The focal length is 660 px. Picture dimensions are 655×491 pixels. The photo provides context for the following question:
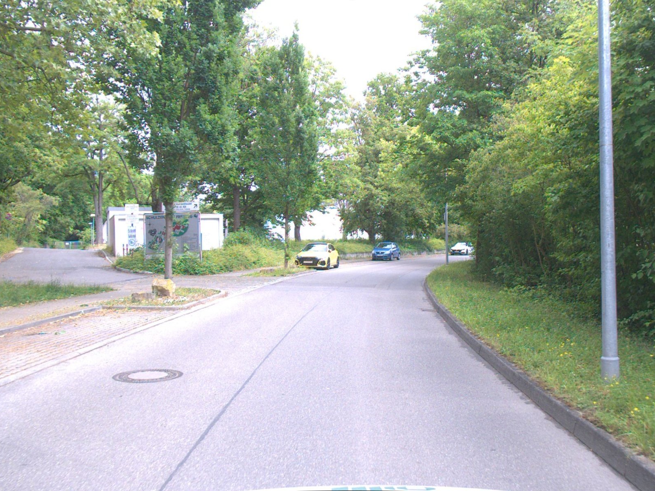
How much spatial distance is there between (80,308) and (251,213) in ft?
108

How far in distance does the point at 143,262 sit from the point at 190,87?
15.3 m

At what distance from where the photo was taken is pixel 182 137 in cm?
1617

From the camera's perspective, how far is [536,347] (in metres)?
8.25

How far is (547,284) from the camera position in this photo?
54.5 feet

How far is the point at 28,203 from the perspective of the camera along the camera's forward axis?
68.0m

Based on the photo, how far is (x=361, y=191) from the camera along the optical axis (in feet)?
170

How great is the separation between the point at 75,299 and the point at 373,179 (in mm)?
43827

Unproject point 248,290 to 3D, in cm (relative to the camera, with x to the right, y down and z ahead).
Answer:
(-251, 136, 2117)

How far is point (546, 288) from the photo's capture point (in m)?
16.3

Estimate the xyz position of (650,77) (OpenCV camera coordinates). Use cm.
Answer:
(365, -181, 735)

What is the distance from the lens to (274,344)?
10318 mm

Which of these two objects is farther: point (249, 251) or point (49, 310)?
point (249, 251)

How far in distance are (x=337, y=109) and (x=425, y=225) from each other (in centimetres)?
2561

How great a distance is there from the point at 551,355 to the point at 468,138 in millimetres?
15217

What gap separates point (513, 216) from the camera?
740 inches

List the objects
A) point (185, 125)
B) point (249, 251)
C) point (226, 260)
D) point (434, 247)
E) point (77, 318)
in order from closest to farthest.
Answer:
1. point (77, 318)
2. point (185, 125)
3. point (226, 260)
4. point (249, 251)
5. point (434, 247)

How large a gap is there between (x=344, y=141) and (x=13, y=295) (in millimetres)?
37190

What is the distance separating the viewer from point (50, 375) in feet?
25.8

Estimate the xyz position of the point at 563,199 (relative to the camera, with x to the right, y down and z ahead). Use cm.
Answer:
(393, -73, 1092)

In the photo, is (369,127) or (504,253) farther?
(369,127)

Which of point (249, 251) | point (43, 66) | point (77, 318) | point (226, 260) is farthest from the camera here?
point (249, 251)
